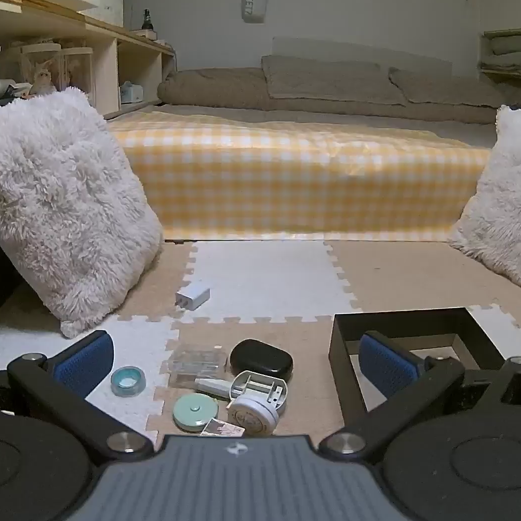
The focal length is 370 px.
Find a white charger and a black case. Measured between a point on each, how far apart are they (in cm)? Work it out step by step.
White charger: pixel (192, 297), depth ≈ 58.0 cm
Black case: pixel (261, 360), depth ≈ 44.0 cm
Difference across the image ≈ 11.5 cm
Depth difference = 58.0 - 44.0 = 14.0 cm
Straight-line distance = √(difference across the image² + depth difference²) = √(11.5² + 14.0²) = 18.1 cm
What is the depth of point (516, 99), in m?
1.688
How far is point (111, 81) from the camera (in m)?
1.067
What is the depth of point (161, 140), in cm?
72.8
